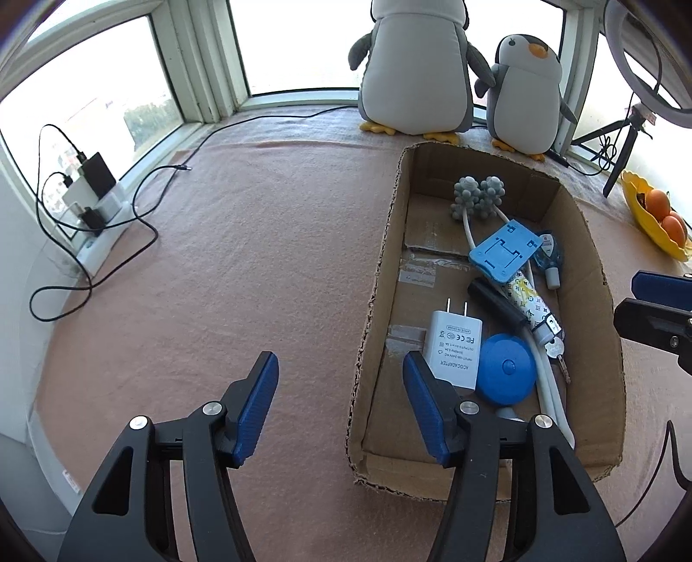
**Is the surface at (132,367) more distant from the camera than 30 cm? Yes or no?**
no

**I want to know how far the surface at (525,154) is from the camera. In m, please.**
0.325

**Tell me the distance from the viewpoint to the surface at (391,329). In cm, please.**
18.4

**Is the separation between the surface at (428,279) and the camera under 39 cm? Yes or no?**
yes

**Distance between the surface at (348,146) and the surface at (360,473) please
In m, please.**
0.362

